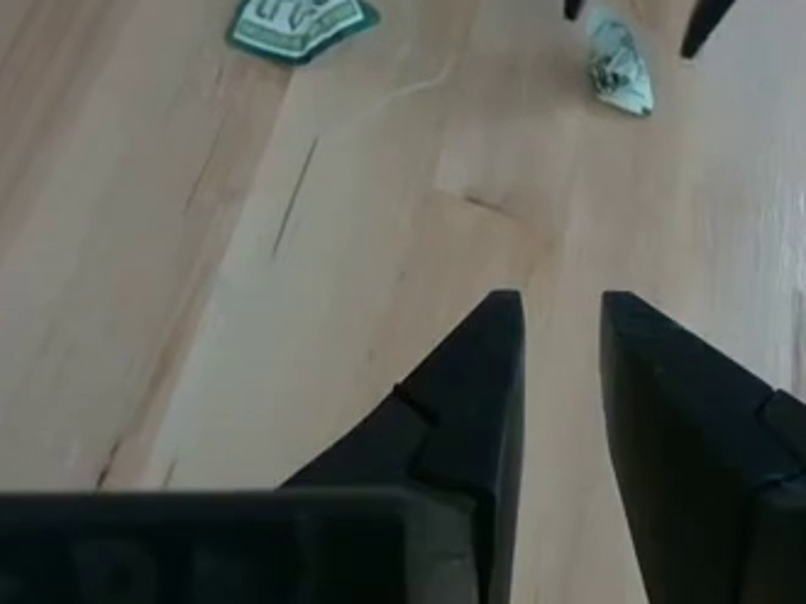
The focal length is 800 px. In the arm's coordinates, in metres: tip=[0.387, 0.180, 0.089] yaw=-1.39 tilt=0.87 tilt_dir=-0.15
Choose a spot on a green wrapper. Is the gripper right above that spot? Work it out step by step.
Green wrapper: pixel (304, 11)
Spot straight below the gripper: (398, 441)
Offset right in the picture ≈ -0.037 m
Offset up in the picture ≈ 0.110 m
Picture right, in the arm's axes = (cos(yaw), sin(yaw)) = (cos(-1.39), sin(-1.39)) = (0.180, -0.984)
Picture up, in the arm's axes = (-sin(yaw), cos(yaw)) = (0.984, 0.180)
Move = offset right · picture right + offset up · picture up = -0.037 · (0.180, -0.984) + 0.110 · (0.984, 0.180) = (0.102, 0.056) m
New position = tip + move = (0.387, 0.180) + (0.102, 0.056) = (0.489, 0.236) m
Distance to move = √(0.102² + 0.056²) = 0.116 m
Lined up (within 0.02 m)? 0.116 ≥ 0.02, so no
